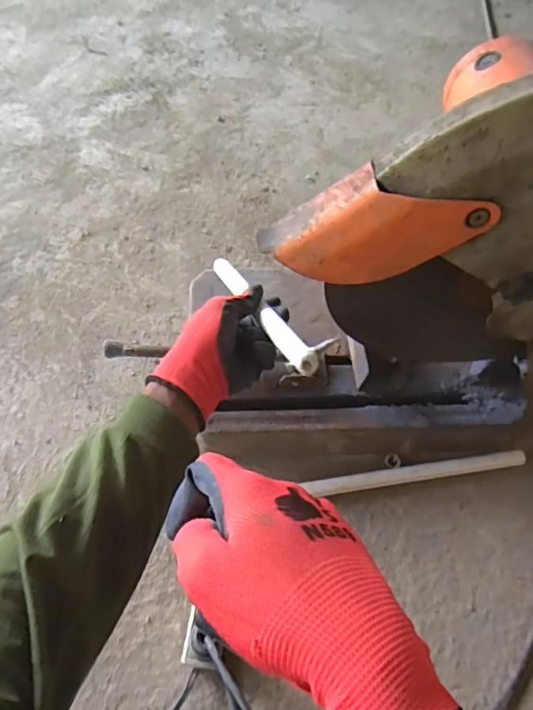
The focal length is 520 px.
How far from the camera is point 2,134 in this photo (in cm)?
105.0

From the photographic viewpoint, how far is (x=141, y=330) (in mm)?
812

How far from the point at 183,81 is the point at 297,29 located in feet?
1.12

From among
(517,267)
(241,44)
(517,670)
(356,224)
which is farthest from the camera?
(241,44)

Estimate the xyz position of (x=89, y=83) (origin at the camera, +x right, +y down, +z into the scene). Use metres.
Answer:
(-0.386, -0.593, 1.126)

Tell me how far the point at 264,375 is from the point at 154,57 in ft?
2.93

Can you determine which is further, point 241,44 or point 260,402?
point 241,44

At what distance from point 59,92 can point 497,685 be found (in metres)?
1.29

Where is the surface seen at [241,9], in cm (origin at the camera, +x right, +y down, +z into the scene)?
(-6.2, -85.6, 128.1)

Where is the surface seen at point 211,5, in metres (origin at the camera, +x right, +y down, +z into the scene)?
(-0.137, -0.872, 1.290)

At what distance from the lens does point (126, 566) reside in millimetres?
352

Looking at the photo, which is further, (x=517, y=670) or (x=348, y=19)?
(x=348, y=19)

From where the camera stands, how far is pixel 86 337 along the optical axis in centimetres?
80.8

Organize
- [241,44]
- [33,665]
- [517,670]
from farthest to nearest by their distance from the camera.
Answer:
1. [241,44]
2. [517,670]
3. [33,665]

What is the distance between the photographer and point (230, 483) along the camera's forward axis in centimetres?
25.7

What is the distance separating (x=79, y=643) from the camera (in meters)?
0.31

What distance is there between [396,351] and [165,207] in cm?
51.2

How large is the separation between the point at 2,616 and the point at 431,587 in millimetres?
519

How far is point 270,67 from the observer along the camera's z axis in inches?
46.10

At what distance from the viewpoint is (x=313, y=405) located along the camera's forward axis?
2.222 feet

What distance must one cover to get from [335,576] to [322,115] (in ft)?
3.48

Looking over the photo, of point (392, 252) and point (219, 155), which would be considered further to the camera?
point (219, 155)

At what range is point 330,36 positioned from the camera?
1245mm
